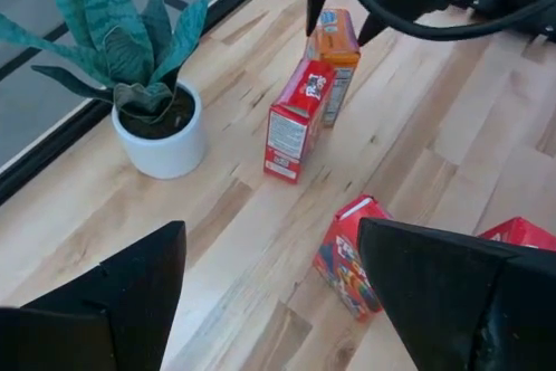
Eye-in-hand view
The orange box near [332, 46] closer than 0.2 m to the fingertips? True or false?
false
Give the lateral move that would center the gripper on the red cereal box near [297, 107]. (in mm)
right 43 mm
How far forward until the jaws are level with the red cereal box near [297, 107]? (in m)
approximately 0.233 m
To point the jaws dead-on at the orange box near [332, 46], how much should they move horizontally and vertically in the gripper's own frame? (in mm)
right 84 mm, then up 51 mm
